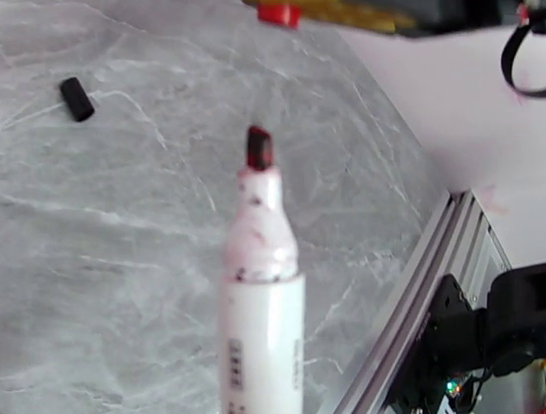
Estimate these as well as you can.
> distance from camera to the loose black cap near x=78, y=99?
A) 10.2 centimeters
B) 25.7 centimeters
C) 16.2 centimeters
B
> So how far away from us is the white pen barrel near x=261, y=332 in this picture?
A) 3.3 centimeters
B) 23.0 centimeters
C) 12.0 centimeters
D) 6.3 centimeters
D
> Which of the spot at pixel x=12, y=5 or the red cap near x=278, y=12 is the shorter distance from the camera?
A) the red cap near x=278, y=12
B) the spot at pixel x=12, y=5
A
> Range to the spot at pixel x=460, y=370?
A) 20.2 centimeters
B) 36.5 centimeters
B
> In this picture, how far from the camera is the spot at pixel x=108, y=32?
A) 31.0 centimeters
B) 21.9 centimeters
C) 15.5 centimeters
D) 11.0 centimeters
A
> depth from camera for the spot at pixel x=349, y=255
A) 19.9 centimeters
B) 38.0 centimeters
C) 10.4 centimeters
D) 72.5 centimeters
B
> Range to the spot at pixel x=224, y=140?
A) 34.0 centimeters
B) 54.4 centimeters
A
